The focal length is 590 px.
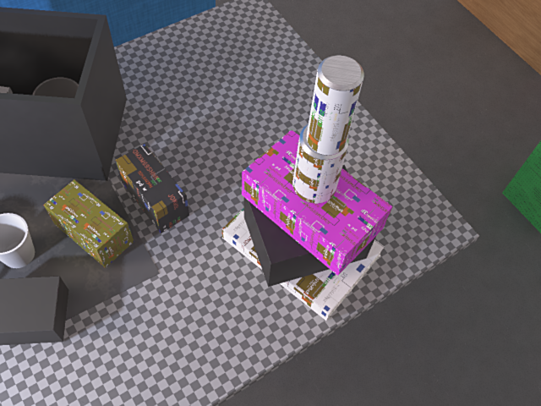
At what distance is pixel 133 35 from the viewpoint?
1.604m

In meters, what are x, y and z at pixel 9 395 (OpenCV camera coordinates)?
(-0.401, 0.295, 0.904)

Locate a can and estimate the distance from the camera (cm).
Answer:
(334, 104), 67.8 cm

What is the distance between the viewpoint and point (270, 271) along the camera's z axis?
0.920 metres

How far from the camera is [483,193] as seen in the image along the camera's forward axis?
2.066 metres

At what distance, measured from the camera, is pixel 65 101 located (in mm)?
918

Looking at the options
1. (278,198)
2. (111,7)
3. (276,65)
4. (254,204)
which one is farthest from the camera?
(111,7)

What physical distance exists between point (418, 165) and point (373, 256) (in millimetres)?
1176

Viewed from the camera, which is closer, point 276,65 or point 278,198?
point 278,198

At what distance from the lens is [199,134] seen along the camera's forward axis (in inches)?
46.14

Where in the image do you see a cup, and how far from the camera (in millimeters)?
(12, 238), 1019 millimeters

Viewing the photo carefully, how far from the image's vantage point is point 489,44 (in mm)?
2440

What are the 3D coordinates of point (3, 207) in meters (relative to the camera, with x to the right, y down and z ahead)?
(-0.483, 0.008, 1.066)

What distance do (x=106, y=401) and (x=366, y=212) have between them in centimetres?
49.2

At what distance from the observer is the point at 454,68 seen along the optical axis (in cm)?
236.0

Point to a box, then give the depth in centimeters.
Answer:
(90, 222), 98.0 centimeters

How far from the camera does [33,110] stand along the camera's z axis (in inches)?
36.79

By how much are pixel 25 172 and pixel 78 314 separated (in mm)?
304

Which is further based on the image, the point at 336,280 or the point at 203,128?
the point at 203,128

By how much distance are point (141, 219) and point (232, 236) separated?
0.176 m
